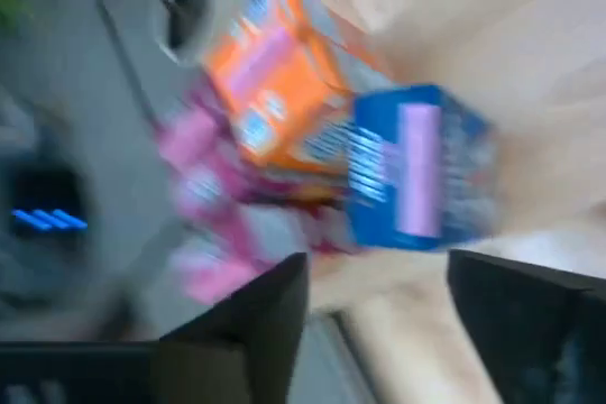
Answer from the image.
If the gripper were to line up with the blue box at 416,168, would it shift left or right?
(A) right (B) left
A
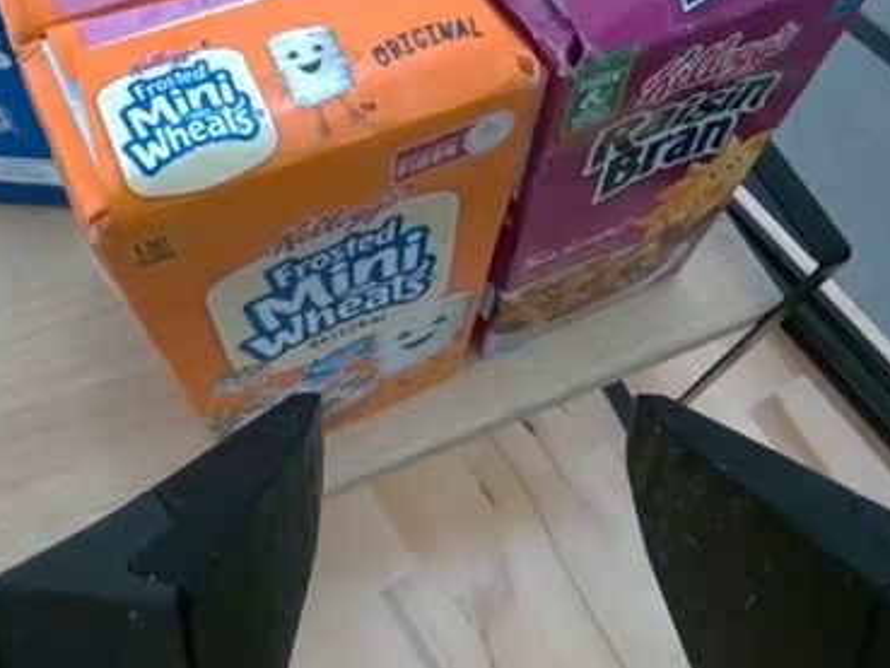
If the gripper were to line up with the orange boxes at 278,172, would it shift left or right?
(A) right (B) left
B
